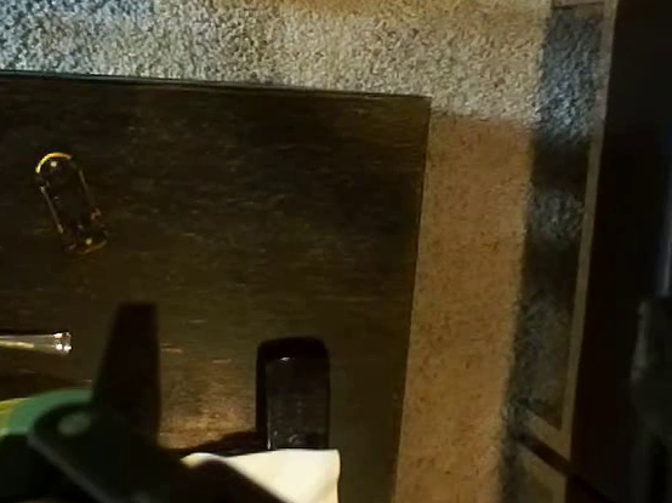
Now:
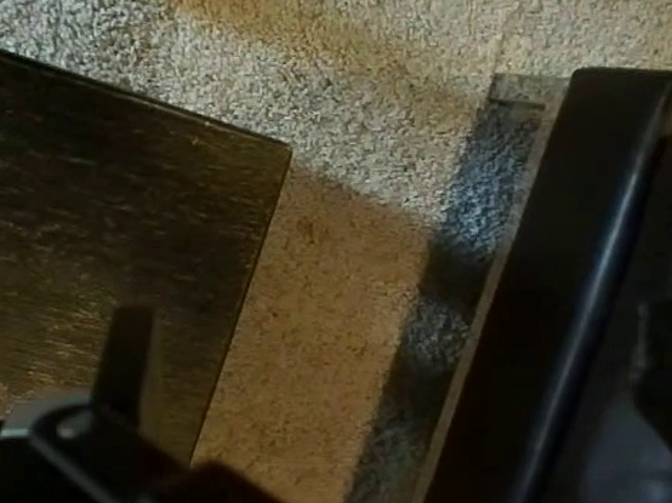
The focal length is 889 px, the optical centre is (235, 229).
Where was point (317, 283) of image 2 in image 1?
[446, 198]
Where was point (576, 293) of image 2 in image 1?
[668, 150]
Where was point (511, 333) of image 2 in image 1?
[622, 196]
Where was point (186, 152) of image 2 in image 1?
[356, 121]
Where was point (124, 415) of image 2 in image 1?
on the gripper
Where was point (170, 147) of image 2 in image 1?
[345, 120]
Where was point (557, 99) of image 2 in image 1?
out of view
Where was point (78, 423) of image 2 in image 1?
on the gripper
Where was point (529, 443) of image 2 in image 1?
[658, 277]
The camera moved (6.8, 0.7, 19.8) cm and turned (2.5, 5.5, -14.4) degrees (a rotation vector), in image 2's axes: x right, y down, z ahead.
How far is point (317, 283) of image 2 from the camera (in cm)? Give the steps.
Match in image 1: (446, 198)
Lens distortion: small
Without the rotation = (446, 198) rotated by (-2.5, -5.5, 14.4) degrees = (355, 279)
Disparity in x = 355 - 317 = 38 px
Pixels from centre = 355 - 235 = 120 px
Depth = (focal length * move right - pixels from centre * move ahead) / disparity = (889 * 6.8 - 120 * 19.8) / 38 = (6045.2 - 2376) / 38 = 3669.2 / 38 = 96.6 cm
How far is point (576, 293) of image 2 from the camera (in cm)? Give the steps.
Match in image 1: (668, 150)
Lens distortion: small
Without the rotation = (668, 150) rotated by (-2.5, -5.5, 14.4) degrees = (568, 286)
Disparity in x = 568 - 576 = -8 px, too small to triangulate
Estimated depth ~ 72.0 cm
